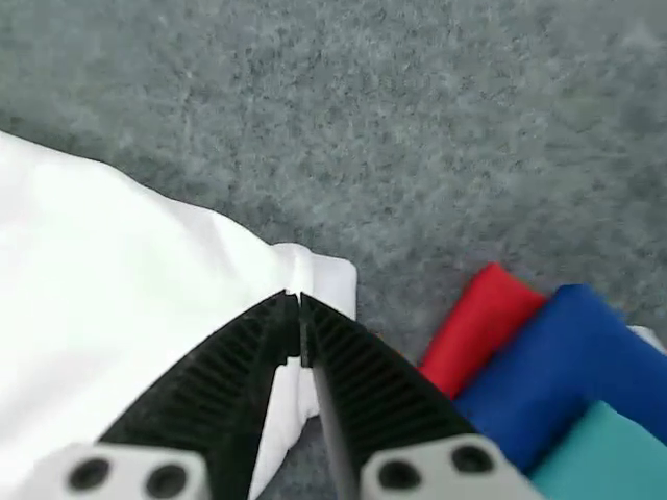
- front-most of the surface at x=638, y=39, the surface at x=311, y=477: surface at x=638, y=39
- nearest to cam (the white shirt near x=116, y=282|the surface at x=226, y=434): surface at x=226, y=434
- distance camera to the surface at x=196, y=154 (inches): 6.5
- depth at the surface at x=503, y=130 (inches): 6.8
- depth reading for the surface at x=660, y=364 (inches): 5.7
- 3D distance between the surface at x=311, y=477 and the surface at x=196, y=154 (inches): 5.4
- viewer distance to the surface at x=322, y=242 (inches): 6.9
